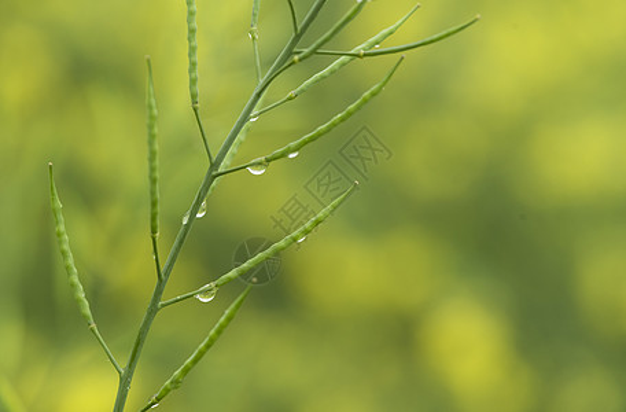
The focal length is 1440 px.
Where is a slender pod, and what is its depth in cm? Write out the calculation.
Location: (73, 271)
Opposite edges: (48, 164), (120, 372)
Span in pixels = √((120 − 48)² + (372 − 164)²) = 220 px
True span ≈ 7.0 cm
Depth = focal length × true span ÷ span in pixels = 1440 × 7.0 ÷ 220 = 45.8 cm
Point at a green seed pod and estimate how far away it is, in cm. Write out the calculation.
Location: (153, 154)
Opposite edges: (148, 56), (155, 236)
Span in pixels = √((155 − 148)² + (236 − 56)²) = 180 px
True span ≈ 5.4 cm
Depth = focal length × true span ÷ span in pixels = 1440 × 5.4 ÷ 180 = 43.2 cm
